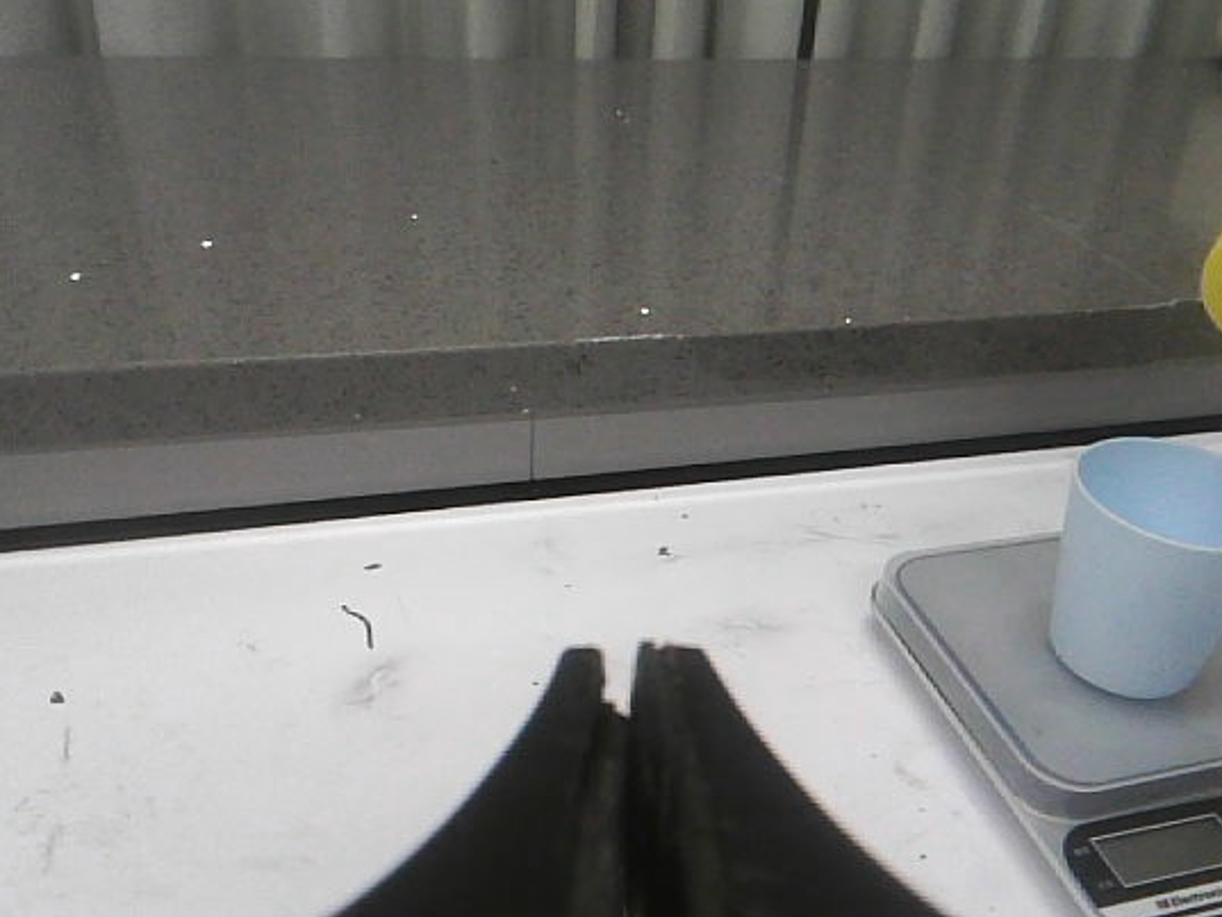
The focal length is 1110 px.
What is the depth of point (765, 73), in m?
1.10
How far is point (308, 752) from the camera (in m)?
0.45
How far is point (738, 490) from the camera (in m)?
0.63
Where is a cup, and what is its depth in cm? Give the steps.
Location: (1161, 513)
Edge pixels: (1090, 682), (1205, 452)
Span in pixels = sqrt((1205 - 1090)^2 + (682 - 452)^2) = 257 px
Physical span: about 10.1 cm
Depth = focal length * physical span / span in pixels = 1110 * 10.1 / 257 = 43.6 cm
